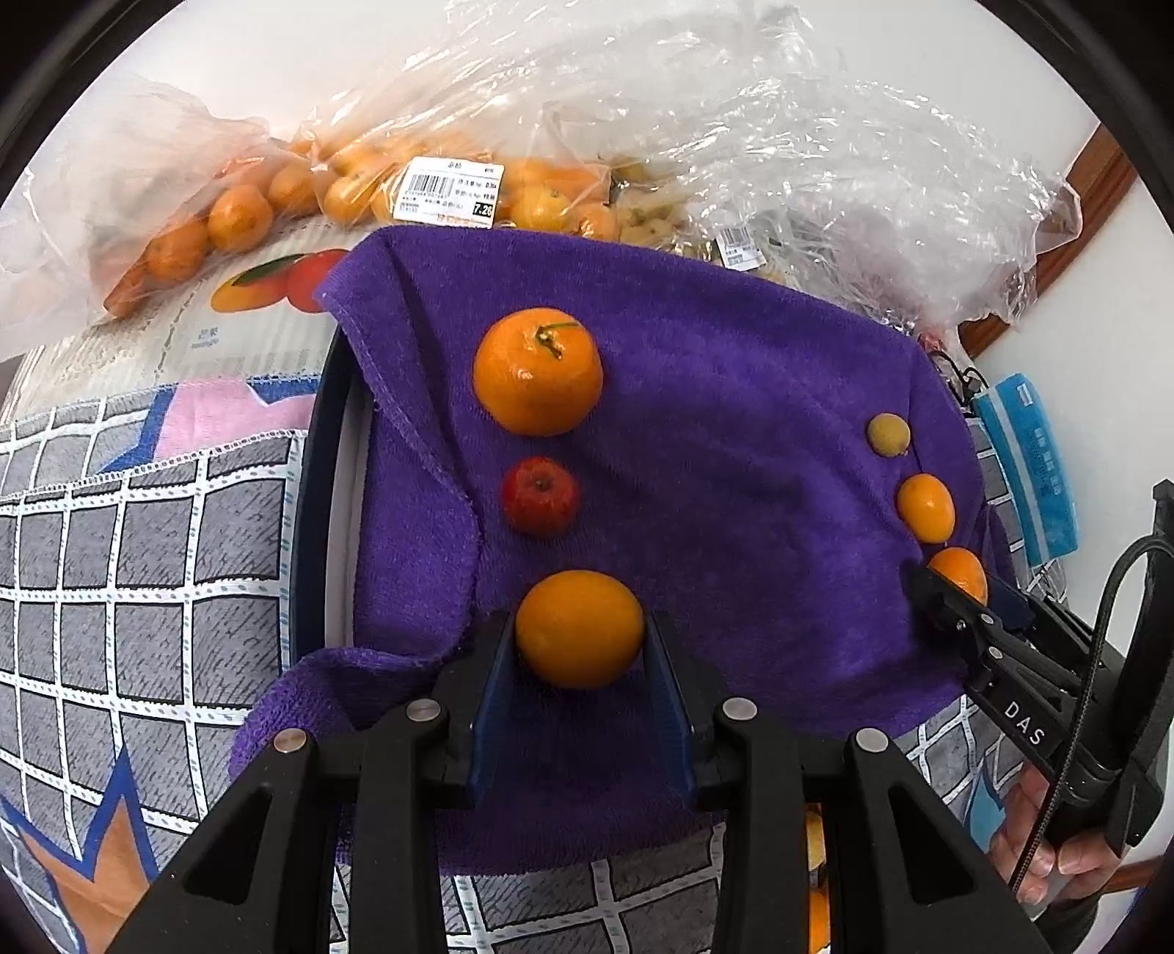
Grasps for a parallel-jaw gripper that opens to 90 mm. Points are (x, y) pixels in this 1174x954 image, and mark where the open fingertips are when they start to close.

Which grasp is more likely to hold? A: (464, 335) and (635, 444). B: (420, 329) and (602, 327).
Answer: A

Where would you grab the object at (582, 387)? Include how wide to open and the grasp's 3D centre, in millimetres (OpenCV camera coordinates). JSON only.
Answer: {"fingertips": [[424, 406], [629, 393]], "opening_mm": 74, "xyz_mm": [-16, -39, 152]}

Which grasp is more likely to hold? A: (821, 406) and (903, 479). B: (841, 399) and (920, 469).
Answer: B

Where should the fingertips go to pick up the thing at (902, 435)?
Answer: [[853, 429], [911, 456]]

